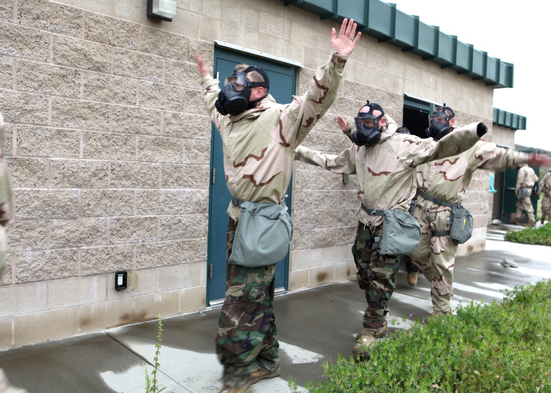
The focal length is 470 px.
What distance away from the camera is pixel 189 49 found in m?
4.64

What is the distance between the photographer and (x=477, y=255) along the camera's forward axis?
920cm

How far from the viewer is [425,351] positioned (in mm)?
3387

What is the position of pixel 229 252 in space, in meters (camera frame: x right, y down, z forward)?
(-0.32, 0.39, 3.25)

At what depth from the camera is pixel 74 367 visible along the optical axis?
3430mm

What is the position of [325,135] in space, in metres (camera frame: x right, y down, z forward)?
(0.65, -0.80, 6.10)

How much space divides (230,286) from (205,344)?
3.97 feet

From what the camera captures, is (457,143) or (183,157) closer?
(457,143)

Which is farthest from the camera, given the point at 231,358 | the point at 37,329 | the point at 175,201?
the point at 175,201

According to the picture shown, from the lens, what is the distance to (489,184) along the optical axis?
9.93 meters

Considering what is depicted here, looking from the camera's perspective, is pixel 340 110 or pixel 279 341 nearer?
pixel 279 341

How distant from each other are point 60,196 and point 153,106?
118 cm

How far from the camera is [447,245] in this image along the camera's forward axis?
497 centimetres

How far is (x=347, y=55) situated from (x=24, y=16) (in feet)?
8.44

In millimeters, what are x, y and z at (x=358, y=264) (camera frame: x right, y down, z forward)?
(775, 632, 4367)

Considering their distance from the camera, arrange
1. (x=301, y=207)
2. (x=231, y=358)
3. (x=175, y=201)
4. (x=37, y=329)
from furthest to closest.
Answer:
(x=301, y=207)
(x=175, y=201)
(x=37, y=329)
(x=231, y=358)

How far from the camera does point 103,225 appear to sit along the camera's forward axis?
4125 mm

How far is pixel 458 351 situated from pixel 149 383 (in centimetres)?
215

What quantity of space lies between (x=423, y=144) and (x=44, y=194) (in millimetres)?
3245

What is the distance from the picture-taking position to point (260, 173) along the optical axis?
10.2 ft

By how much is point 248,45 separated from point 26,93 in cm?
239

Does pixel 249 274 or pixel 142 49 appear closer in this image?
pixel 249 274

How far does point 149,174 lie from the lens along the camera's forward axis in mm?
4406
